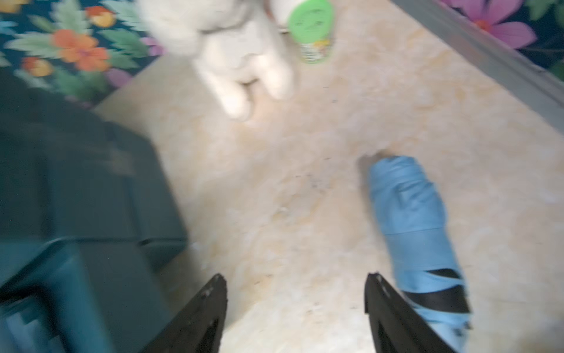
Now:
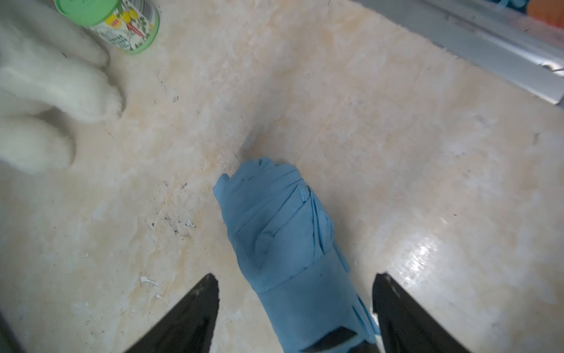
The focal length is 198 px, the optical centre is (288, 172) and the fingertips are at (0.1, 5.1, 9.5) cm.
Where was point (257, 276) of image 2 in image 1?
[404, 221]
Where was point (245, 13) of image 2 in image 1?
[400, 61]
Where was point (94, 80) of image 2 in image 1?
[291, 75]
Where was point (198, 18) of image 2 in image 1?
[363, 54]
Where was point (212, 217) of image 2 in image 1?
[344, 185]
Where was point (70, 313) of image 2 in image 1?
[223, 213]
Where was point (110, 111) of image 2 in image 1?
[288, 96]
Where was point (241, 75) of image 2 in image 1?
[387, 100]
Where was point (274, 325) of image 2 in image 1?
[399, 255]
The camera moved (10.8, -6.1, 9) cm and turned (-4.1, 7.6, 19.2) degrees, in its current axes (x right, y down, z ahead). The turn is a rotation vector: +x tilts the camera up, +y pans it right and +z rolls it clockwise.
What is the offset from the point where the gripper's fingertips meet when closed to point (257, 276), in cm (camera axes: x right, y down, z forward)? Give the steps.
Match in image 1: (404, 221)
Lens distortion: small
Corrected for the turn = (404, 221) rotated by (4.1, -7.6, -19.2) degrees = (377, 170)
Shift in x = 377 - 257 = 120 px
Pixels from centre = 377 - 288 = 89 px
Depth = (focal length * move right - pixels from centre * move ahead) / shift = (198 * 10.8 - 89 * 9) / 120 = (2138.4 - 801) / 120 = 1337.4 / 120 = 11.1 cm
Right of the camera ~ -1.8 cm
Down from the camera ~ 5.5 cm
Offset = (right, down, depth) - fingertips = (-1.8, 5.5, 11.1) - (0.1, 5.1, 9.5) = (-1.9, 0.4, 1.6) cm
Between the fingers? maybe
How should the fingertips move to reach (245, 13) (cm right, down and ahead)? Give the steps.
Match in image 1: (400, 61)
Lens distortion: small
Corrected for the turn = (400, 61) rotated by (4.1, -7.6, -19.2) degrees = (329, 21)
Shift in x = 329 - 245 = 84 px
Pixels from centre = 329 - 288 = 41 px
Depth = (focal length * move right - pixels from centre * move ahead) / shift = (198 * 10.8 - 41 * 9) / 84 = (2138.4 - 369) / 84 = 1769.4 / 84 = 21.1 cm
Right of the camera ~ -4.7 cm
Down from the camera ~ -15.9 cm
Offset = (right, down, depth) - fingertips = (-4.7, -15.9, 21.1) - (0.1, 5.1, 9.5) = (-4.8, -21.0, 11.6) cm
Between the fingers? no
